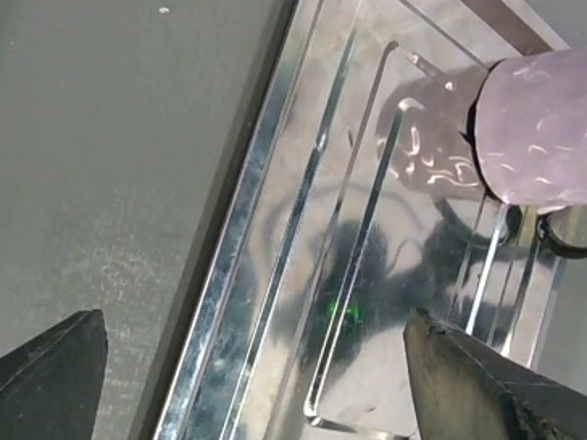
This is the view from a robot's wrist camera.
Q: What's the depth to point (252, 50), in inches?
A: 11.0
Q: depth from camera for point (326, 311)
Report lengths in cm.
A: 31.6
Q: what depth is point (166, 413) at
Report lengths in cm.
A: 25.3
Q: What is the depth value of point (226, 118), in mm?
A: 273
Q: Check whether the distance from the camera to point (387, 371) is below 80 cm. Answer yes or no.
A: yes
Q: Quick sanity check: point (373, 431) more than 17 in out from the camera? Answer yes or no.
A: no
